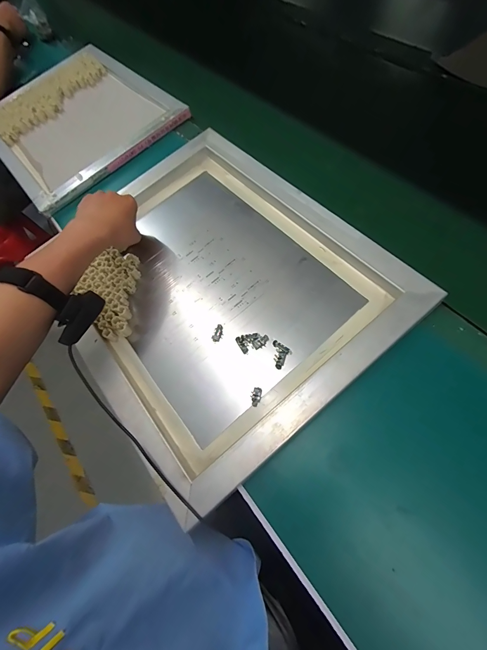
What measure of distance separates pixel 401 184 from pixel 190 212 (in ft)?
1.629

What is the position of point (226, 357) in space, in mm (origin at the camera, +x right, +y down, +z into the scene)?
(-24, 45, 443)

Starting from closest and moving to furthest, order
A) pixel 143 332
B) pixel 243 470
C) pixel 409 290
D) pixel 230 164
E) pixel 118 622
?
pixel 118 622, pixel 243 470, pixel 409 290, pixel 143 332, pixel 230 164

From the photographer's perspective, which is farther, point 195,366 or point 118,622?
point 195,366

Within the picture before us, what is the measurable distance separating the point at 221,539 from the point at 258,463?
13.8cm

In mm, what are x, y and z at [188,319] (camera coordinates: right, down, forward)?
(-82, -9, 474)

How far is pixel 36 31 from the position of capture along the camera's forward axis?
36.93 inches

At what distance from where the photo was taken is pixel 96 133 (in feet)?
2.777

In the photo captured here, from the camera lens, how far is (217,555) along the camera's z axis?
1.215ft

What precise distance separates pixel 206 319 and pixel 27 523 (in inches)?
11.57

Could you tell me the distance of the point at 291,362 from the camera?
421mm

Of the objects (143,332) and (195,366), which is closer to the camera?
(195,366)

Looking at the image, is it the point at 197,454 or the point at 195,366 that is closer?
the point at 197,454

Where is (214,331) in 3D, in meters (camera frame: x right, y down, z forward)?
(-0.041, 0.009, 0.457)

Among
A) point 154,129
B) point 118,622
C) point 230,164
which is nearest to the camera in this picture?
point 118,622

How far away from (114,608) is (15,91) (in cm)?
112.8

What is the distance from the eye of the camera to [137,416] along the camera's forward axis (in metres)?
0.398

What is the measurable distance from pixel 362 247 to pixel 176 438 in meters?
0.361

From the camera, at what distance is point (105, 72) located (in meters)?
0.810

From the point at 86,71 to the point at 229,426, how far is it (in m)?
0.943

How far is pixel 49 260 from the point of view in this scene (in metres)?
0.376

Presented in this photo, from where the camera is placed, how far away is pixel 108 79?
2.666ft

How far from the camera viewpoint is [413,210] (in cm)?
72.9
